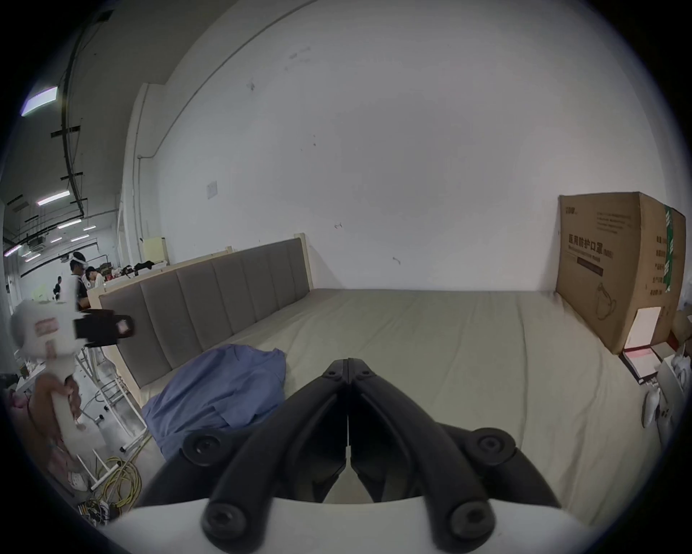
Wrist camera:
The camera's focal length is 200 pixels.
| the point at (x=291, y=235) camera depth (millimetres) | 1361 |
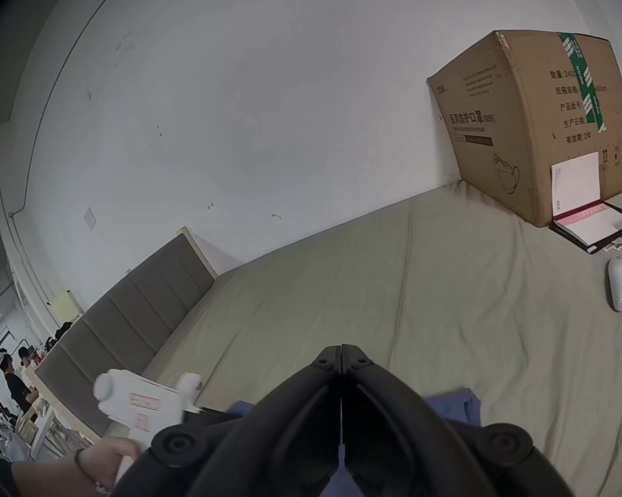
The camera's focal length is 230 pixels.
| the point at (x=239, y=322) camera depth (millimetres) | 741 |
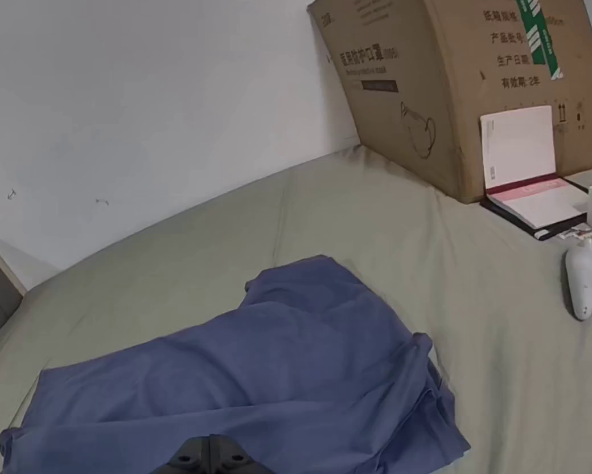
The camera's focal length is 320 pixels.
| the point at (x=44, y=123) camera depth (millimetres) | 859 |
